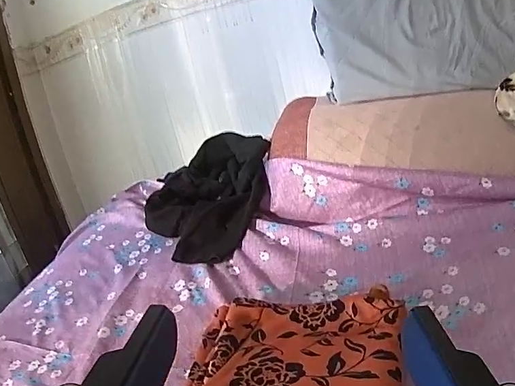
<question>To tow the grey pillow seen at (x=421, y=18) closer to the centre of the photo, which side of it should the rope be tied to, left or right?</question>
<answer>left</answer>
<question>In a 1x2 grid whose cells are indexed by increasing x, which cell contains the grey pillow seen at (x=421, y=18), column 1 or column 0?</question>
<answer>column 1</answer>
